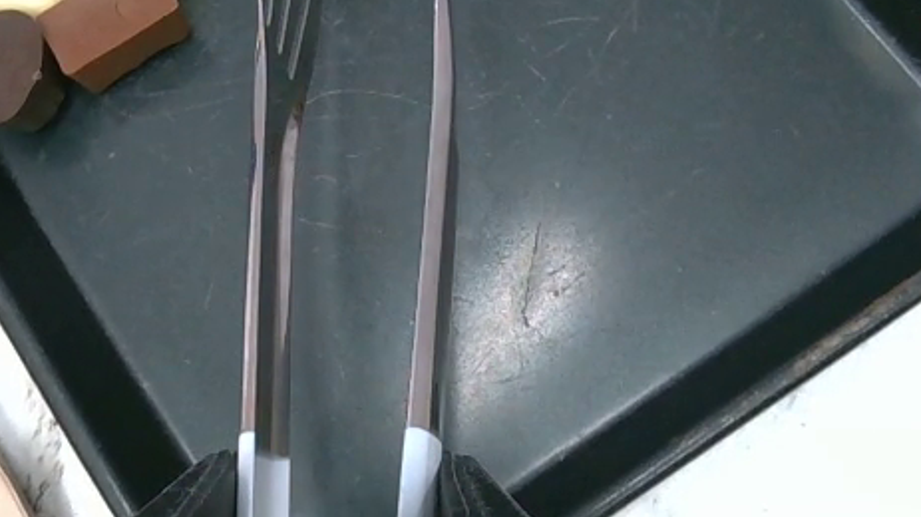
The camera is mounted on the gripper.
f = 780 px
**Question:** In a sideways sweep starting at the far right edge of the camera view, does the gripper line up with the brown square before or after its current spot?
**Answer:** after

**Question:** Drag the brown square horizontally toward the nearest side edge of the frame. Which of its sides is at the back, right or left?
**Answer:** right

